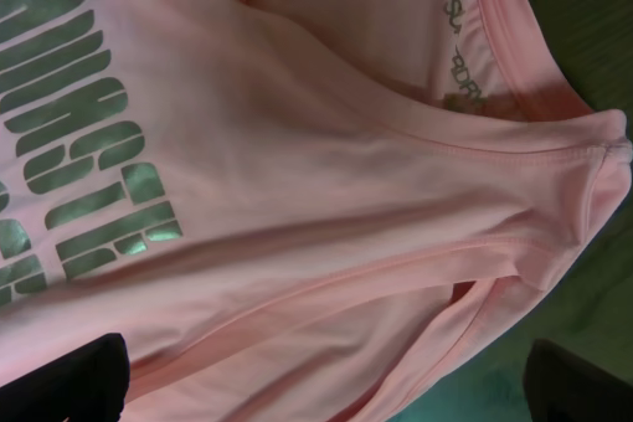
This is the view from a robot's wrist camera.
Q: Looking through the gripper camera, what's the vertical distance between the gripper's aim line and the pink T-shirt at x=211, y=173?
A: up 0.4 inches
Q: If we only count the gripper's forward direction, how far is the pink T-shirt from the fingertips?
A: ~4.6 inches
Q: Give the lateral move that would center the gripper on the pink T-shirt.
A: left 2.2 inches
